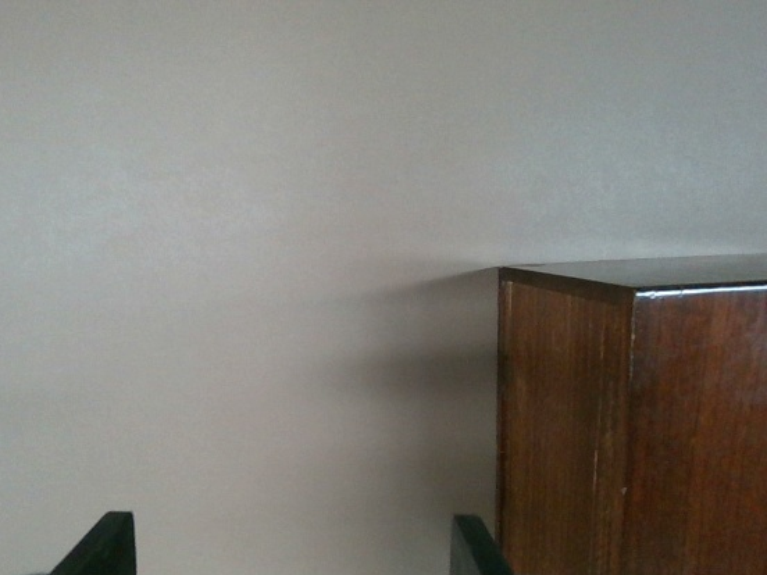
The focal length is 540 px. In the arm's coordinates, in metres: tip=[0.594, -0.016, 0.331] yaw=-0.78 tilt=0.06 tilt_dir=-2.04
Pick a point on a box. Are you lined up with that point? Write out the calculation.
Box: at (634, 445)
Spot straight below the gripper: (308, 353)
Offset right in the image ≈ 0.182 m
Offset up in the image ≈ -0.020 m
Image right, in the arm's axes = (cos(yaw), sin(yaw)) = (cos(-0.78), sin(-0.78)) = (0.711, -0.703)
Image up, in the arm's axes = (-sin(yaw), cos(yaw)) = (0.703, 0.711)
Move = offset right × image right + offset up × image up = 0.182 × (0.711, -0.703) + (-0.020) × (0.703, 0.711) = (0.115, -0.142) m
Goal = tip + move = (0.594, -0.016) + (0.115, -0.142) = (0.709, -0.158) m
Distance to move = √(0.115² + (-0.142)²) = 0.183 m
Lined up (within 0.02 m)? 0.183 ≥ 0.02, so no
